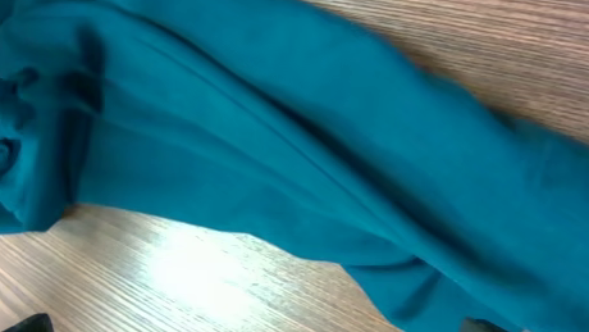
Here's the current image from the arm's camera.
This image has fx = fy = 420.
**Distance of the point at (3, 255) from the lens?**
0.455 m

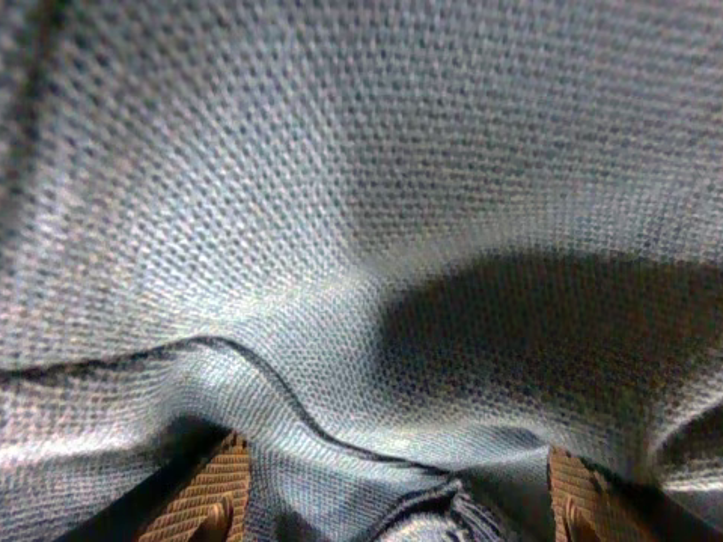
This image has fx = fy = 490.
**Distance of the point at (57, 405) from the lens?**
0.068 m

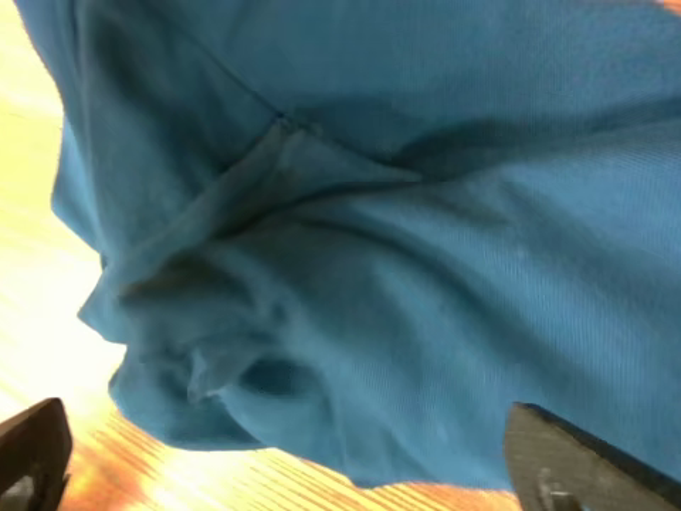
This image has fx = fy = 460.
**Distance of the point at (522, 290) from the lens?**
0.209 m

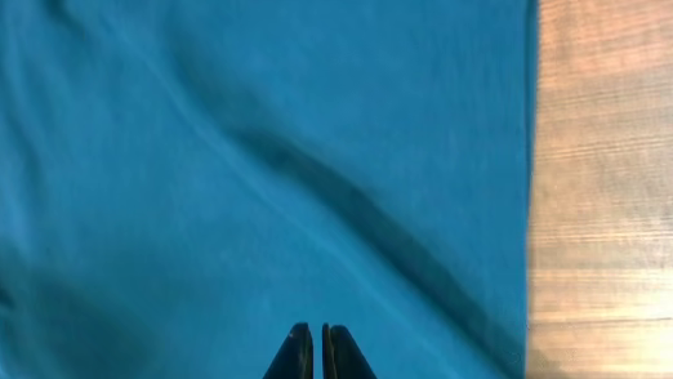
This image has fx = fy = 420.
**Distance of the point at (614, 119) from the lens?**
0.197 m

